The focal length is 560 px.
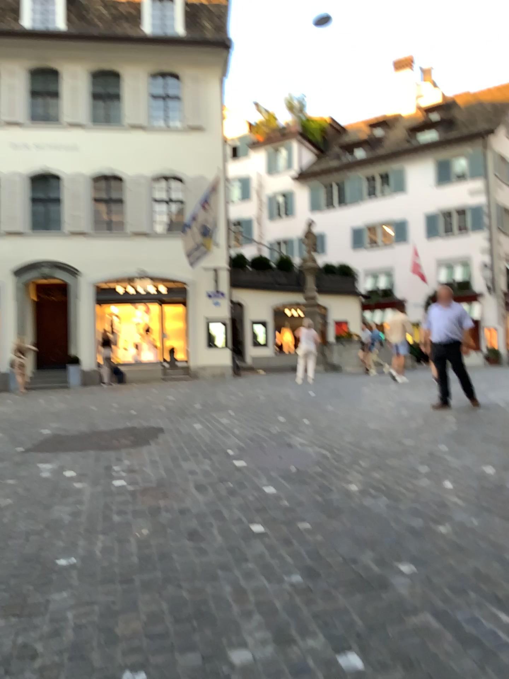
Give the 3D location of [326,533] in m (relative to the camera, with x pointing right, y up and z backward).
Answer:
(0.47, -1.31, -3.62)

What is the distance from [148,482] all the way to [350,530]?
189 centimetres

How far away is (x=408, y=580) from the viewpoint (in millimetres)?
2959

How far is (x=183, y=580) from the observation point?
2.94 meters

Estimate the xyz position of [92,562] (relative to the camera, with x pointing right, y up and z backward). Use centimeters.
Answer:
(-92, -131, -318)

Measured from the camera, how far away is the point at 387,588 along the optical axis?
2873 mm

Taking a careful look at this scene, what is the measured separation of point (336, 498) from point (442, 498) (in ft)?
2.63

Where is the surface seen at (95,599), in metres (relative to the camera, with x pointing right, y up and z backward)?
(-0.78, -1.32, -2.74)

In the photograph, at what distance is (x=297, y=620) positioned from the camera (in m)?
2.56

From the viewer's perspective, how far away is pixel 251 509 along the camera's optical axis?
4078mm

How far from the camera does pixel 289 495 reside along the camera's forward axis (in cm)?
438

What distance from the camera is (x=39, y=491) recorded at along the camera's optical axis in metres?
4.62

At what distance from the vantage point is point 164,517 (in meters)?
3.93

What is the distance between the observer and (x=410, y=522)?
3791mm
